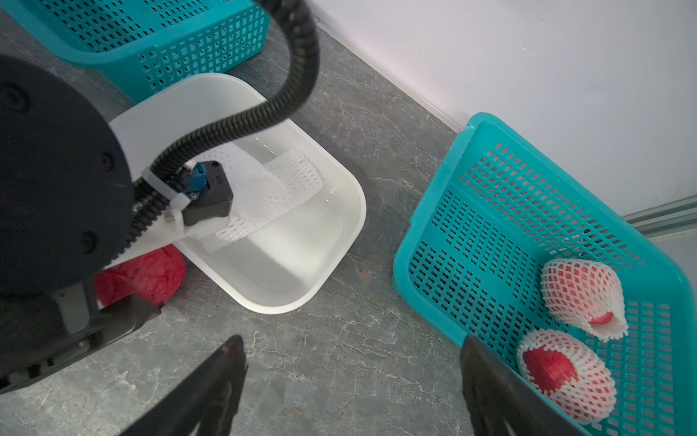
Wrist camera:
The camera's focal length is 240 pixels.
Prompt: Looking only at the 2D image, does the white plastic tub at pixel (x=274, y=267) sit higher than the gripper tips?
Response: yes

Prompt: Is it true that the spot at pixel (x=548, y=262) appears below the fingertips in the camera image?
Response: no

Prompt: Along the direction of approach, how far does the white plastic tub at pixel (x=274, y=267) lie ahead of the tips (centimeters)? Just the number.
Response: 16.3

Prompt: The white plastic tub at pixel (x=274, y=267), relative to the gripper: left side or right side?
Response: left

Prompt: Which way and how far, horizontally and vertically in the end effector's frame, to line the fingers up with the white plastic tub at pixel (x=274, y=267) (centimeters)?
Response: 8.9 to the left, 9.1 down

